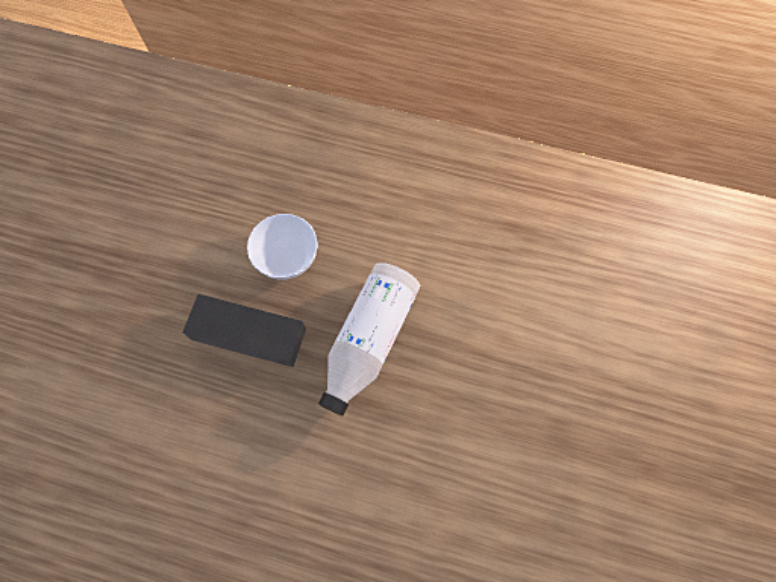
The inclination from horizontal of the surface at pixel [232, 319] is 0°.
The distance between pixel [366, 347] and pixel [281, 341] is 10 cm.
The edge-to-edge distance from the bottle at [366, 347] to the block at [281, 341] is 4 cm.
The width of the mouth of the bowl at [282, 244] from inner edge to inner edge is 8 cm.
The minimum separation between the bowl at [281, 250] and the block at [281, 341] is 4 cm.
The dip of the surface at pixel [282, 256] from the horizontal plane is 0°.
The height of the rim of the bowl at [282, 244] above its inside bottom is 3 cm.
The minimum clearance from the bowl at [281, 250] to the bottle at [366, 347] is 7 cm.
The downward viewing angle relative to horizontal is 70°.
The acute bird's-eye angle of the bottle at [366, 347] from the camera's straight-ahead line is 26°.
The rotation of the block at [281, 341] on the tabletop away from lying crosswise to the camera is 15°.
